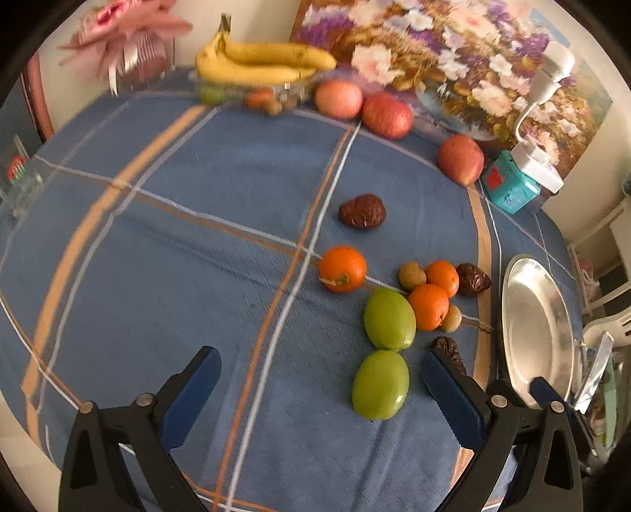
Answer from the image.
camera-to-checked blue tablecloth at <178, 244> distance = 7.0 inches.
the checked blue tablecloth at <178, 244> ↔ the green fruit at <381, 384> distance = 7.5 inches.
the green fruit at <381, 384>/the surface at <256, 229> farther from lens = The surface at <256, 229>.
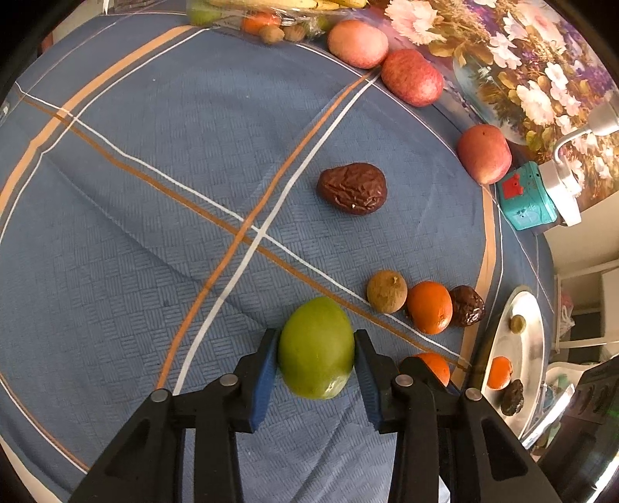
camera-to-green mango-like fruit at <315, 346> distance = 4.0 inches.
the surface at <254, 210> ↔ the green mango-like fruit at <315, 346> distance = 3.2 inches.
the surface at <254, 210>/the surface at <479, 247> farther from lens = The surface at <479, 247>.
